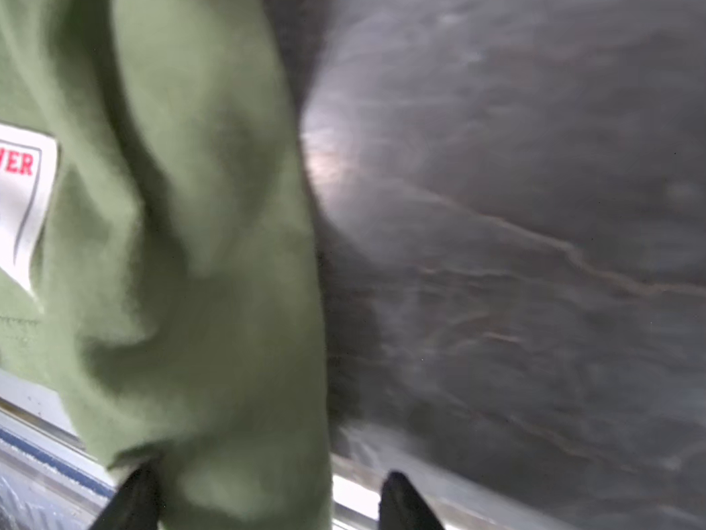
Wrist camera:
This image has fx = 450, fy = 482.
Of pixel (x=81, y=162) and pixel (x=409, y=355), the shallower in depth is pixel (x=81, y=162).
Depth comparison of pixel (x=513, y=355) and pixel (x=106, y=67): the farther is pixel (x=513, y=355).
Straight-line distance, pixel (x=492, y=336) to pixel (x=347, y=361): 1.3 inches.
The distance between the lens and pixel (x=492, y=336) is 3.7 inches.
